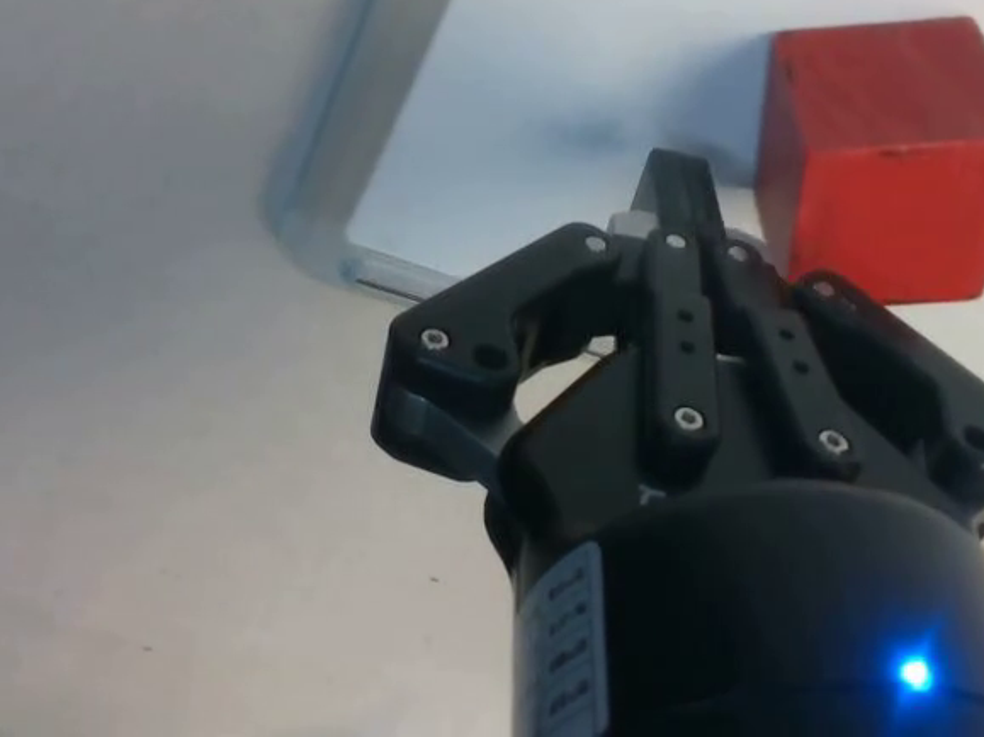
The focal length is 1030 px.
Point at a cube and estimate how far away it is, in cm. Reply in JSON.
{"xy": [891, 155], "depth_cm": 22.1}
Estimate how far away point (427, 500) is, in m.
0.412
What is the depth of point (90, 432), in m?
0.373
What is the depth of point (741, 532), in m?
0.115
